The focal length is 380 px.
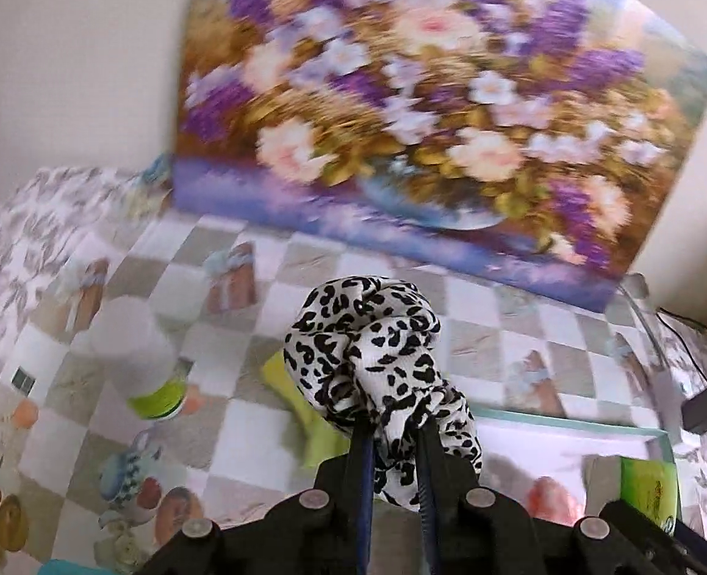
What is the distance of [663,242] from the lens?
43.4cm

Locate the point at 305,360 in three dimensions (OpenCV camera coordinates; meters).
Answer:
(-0.016, 0.025, 0.125)

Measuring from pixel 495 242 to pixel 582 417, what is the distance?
0.221m

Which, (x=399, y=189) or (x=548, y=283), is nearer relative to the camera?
(x=399, y=189)

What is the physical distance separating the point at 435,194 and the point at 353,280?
287 mm

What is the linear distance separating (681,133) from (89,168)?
845mm

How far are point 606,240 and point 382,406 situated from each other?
416 mm

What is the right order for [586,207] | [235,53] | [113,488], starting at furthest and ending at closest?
1. [586,207]
2. [235,53]
3. [113,488]

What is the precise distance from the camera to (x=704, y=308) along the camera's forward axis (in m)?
0.481

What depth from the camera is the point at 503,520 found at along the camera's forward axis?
62mm

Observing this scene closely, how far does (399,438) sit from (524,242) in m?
0.364

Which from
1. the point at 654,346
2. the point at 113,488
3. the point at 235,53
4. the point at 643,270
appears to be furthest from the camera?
the point at 643,270

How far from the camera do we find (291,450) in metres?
0.274

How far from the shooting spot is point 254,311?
1.176ft

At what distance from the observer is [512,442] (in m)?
0.295

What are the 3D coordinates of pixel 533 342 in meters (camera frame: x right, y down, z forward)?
(0.200, 0.058, 0.381)

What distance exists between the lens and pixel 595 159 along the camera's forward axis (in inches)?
13.16

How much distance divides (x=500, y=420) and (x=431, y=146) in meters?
0.277

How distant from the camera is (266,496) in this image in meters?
0.246

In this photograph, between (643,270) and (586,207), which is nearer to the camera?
(586,207)

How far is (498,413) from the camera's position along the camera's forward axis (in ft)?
0.943

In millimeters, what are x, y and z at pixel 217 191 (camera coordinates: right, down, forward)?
(-165, -117, 423)

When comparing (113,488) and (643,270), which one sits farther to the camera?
(643,270)
